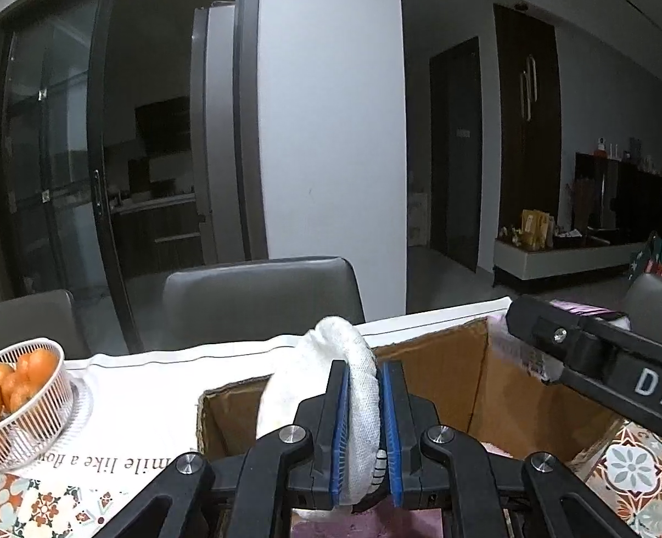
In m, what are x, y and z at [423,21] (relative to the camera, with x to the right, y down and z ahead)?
(0.807, -2.399, 2.512)

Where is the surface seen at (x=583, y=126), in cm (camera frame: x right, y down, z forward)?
(216.5, -130.0, 215.1)

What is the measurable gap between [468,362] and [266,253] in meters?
1.156

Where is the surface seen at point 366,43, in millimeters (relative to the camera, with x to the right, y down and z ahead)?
(117, -902, 1127)

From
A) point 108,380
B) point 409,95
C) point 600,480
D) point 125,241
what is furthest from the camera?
point 409,95

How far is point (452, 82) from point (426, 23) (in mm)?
685

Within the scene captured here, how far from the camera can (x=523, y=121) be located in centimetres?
205.9

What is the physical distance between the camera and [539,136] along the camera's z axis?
211.5 cm

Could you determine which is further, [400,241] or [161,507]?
[400,241]

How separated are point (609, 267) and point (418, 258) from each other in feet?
6.217

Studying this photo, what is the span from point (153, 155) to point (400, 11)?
282.8cm

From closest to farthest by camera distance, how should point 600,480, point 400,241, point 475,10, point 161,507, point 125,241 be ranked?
point 161,507
point 600,480
point 400,241
point 475,10
point 125,241

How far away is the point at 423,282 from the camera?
2.633 metres

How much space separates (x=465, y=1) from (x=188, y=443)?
313.1cm

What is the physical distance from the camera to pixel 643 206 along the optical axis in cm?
233.4

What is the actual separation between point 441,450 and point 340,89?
4.367 feet

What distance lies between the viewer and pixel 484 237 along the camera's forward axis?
2.539 m

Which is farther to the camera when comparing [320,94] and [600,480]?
[320,94]

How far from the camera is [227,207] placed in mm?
1378

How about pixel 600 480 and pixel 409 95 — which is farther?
pixel 409 95

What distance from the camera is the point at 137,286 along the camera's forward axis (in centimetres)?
288.1

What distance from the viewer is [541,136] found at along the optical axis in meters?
2.120

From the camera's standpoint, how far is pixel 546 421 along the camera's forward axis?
7.79 inches
